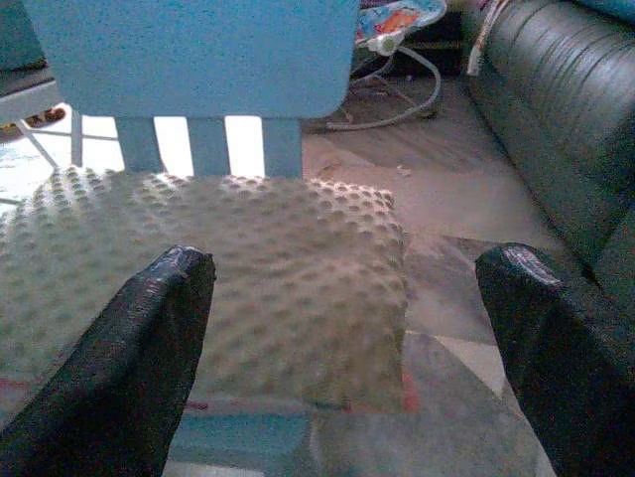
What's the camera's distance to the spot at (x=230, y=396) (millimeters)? The depth of the spot at (x=230, y=396) is 275 mm.
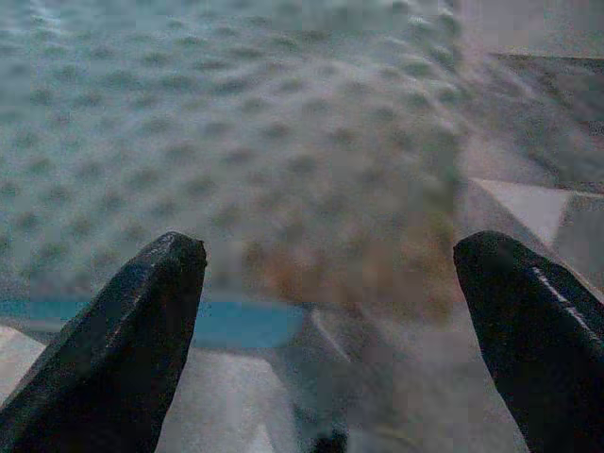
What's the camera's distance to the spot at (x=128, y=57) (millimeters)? The depth of the spot at (x=128, y=57) is 169 mm.
